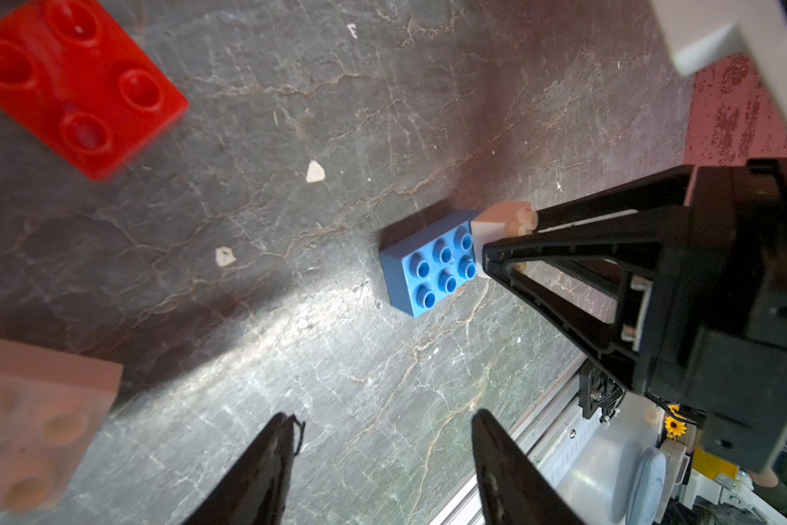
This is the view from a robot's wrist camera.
the red brick lateral offset from jaws (millimeters; count right as positive) ... -73
the red brick forward distance from tips along the approach axis (millimeters) ... 18
